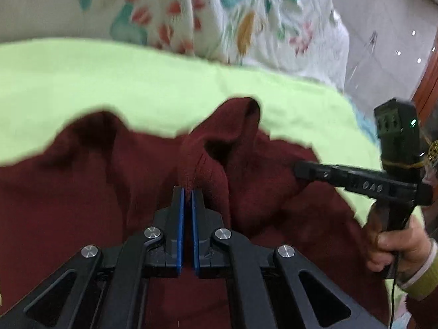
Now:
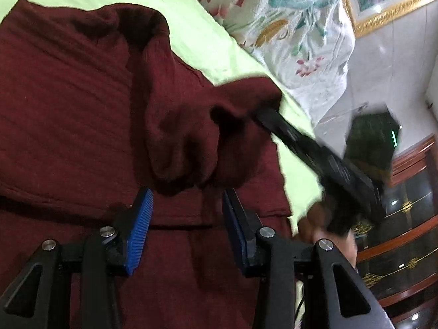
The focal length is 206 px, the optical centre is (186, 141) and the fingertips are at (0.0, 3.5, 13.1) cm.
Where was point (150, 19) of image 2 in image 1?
[103, 120]
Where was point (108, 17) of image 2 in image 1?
[63, 146]
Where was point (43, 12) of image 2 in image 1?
[11, 171]
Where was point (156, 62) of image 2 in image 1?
[125, 161]
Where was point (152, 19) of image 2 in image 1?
[105, 119]
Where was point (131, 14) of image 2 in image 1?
[85, 125]
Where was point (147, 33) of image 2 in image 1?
[110, 131]
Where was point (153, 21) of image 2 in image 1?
[106, 119]
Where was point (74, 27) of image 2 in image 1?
[42, 169]
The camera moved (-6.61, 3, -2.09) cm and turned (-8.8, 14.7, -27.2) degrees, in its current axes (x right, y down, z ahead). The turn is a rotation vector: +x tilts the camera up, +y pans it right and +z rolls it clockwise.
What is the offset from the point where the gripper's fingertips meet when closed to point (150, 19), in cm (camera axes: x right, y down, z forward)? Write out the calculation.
In image 1: (103, 120)
Lens distortion: significant, but it mostly cancels in the depth
Corrected for the turn = (103, 120) rotated by (8.8, -14.7, 27.2) degrees = (61, 26)
Disparity in x = 61 - 150 = -89 px
Pixels from centre = 61 - 186 = -125 px
Depth = (focal length * move right - pixels from centre * move ahead) / disparity = (206 * (-6.61) - (-125) * (-2.09)) / (-89) = (-1361.66 - 261.25) / (-89) = -1622.91 / (-89) = 18.2 cm
Right of the camera ≈ -3.6 cm
Down from the camera ≈ -12.5 cm
From the fingertips = (right, down, depth) - fingertips = (-3.6, -12.5, 18.2) - (0.0, 3.5, 13.1) = (-3.6, -16.0, 5.1) cm
Between the fingers? no
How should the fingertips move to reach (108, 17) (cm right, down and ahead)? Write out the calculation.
In image 1: (63, 146)
Lens distortion: significant, but it mostly cancels in the depth
Corrected for the turn = (63, 146) rotated by (8.8, -14.7, 27.2) degrees = (-4, 26)
Disparity in x = -4 - 108 = -112 px
Pixels from centre = -4 - 186 = -190 px
Depth = (focal length * move right - pixels from centre * move ahead) / disparity = (206 * (-6.61) - (-190) * (-2.09)) / (-112) = (-1361.66 - 397.1) / (-112) = -1758.76 / (-112) = 15.7 cm
Right of the camera ≈ -7.2 cm
Down from the camera ≈ -11.5 cm
From the fingertips = (right, down, depth) - fingertips = (-7.2, -11.5, 15.7) - (0.0, 3.5, 13.1) = (-7.2, -15.0, 2.6) cm
Between the fingers? no
